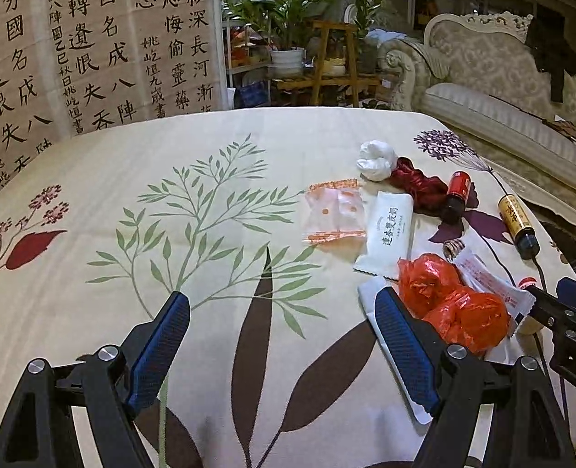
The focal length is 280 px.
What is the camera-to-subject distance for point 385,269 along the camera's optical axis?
18.6 cm

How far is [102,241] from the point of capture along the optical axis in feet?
0.683

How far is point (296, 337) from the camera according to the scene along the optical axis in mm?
157

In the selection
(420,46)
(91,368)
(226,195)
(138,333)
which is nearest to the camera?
(91,368)

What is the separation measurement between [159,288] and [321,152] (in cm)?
23.2

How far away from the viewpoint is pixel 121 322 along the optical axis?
0.508 ft

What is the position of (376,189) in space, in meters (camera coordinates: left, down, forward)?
(-0.086, -0.043, 0.263)

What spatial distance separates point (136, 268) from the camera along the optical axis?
19.0 centimetres

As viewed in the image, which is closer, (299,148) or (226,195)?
(226,195)

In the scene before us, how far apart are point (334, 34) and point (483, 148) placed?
3.362 feet

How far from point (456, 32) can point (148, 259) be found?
7.921ft

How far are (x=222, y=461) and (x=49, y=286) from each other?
0.191 m

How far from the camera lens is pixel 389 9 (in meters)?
2.701

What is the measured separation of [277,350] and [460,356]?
104mm

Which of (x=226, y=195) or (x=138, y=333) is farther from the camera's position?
(x=226, y=195)

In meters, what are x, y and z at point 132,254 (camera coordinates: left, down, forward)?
(0.123, 0.017, 0.199)

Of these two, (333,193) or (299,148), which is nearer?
(333,193)

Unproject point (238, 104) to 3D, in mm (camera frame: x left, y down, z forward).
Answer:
(261, -682, 1357)

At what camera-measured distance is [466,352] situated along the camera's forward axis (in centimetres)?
6.9

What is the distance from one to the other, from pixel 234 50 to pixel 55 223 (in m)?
1.353

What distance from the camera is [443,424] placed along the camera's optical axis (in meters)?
0.046

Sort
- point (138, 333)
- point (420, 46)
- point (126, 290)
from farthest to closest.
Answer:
point (420, 46) > point (126, 290) > point (138, 333)

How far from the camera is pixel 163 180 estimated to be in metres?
0.279
